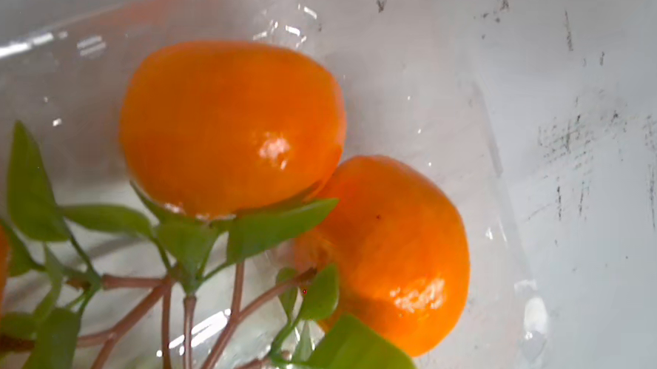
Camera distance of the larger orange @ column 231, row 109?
About 12.0 cm.
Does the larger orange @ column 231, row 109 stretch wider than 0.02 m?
yep
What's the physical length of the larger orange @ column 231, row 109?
It measures roughly 6.0 cm.
